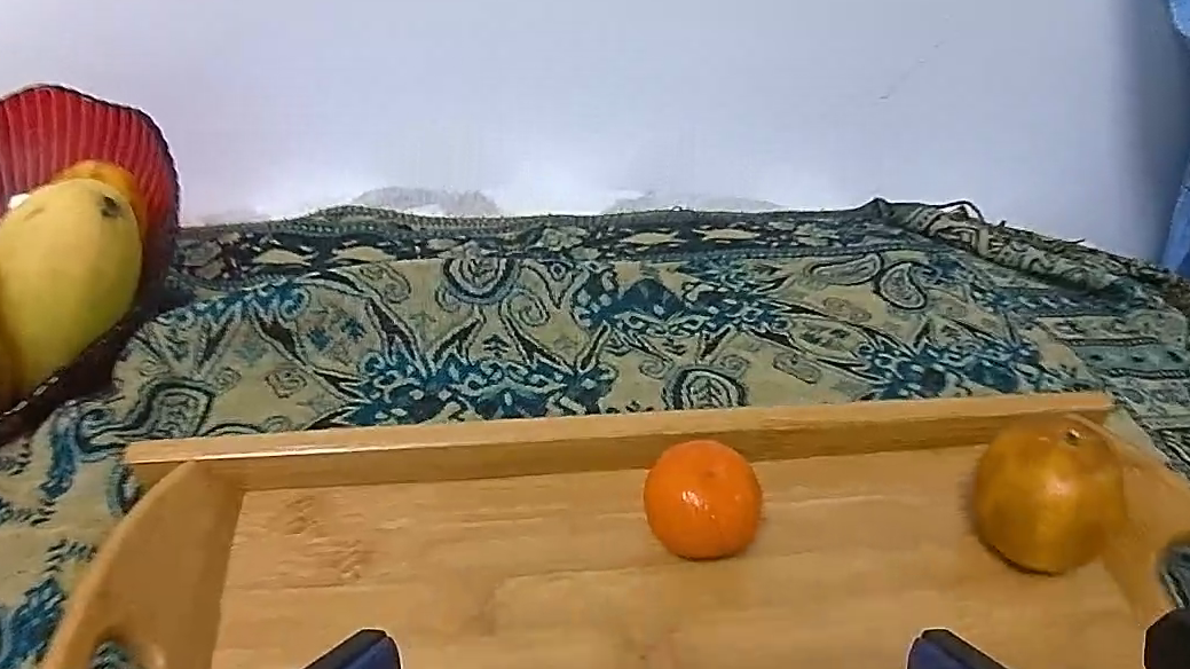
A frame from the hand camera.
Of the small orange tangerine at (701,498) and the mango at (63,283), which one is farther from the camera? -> Of the mango at (63,283) and the small orange tangerine at (701,498), the one with the larger depth is the mango.
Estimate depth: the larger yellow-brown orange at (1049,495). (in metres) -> In camera coordinates, the larger yellow-brown orange at (1049,495) has a depth of 0.25 m.
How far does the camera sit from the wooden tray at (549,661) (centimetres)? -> The camera sees the wooden tray at (549,661) at a depth of 23 cm.
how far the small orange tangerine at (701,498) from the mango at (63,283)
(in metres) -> The segment joining the small orange tangerine at (701,498) and the mango at (63,283) has a length of 0.28 m.
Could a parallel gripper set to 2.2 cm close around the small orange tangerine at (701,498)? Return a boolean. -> false
